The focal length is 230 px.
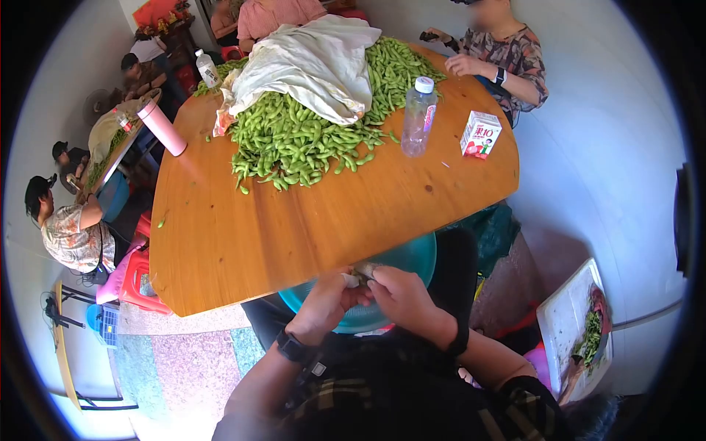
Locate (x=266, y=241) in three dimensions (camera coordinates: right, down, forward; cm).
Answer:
(-15.7, 4.2, 41.2)

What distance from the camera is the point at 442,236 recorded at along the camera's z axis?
53.1cm

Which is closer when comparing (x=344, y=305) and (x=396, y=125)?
(x=344, y=305)

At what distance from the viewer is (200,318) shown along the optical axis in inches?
42.34

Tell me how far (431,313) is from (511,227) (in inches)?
47.13

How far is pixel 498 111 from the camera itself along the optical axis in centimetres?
55.8

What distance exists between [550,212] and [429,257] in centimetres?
110.2

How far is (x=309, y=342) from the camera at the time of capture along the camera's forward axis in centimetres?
28.6

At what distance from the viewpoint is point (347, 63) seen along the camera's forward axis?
0.45 meters

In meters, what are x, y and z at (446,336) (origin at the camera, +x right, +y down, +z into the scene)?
(0.142, 0.170, 0.275)

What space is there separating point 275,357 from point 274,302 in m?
0.22

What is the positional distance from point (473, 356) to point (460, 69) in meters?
0.79

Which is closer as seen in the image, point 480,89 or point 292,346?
point 292,346

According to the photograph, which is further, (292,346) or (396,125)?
(396,125)

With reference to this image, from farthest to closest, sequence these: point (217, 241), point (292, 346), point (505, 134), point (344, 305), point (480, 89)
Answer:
point (480, 89)
point (505, 134)
point (217, 241)
point (344, 305)
point (292, 346)

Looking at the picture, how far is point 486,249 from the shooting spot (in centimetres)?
108.4

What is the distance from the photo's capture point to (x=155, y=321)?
1021mm

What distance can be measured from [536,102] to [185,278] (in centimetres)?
120.4

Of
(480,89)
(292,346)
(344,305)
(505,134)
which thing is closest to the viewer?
(292,346)

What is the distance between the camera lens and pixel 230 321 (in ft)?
3.45

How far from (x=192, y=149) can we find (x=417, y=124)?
66.2cm

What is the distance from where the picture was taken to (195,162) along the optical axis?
1.769 ft

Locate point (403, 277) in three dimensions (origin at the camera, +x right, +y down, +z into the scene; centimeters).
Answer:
(7.7, 8.0, 30.5)
